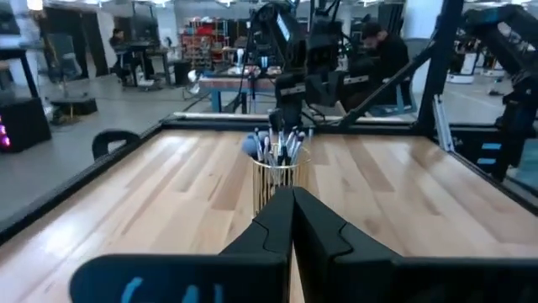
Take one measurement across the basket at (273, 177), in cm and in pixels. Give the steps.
True size ≈ 7.3 cm
Opposite edges: (253, 188), (307, 174)
Size in pixels = √((307 - 253)² + (188 - 174)²) = 56 px
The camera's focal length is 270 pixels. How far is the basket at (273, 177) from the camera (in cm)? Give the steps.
Distance from the camera = focal length · true size / size in pixels = 270 · 7.3 / 56 = 35.2 cm
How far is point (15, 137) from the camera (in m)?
2.671
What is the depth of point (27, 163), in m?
2.463
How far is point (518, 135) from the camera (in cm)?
70.5
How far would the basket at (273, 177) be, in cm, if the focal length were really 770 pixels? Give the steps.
Distance from the camera = focal length · true size / size in pixels = 770 · 7.3 / 56 = 100.4 cm
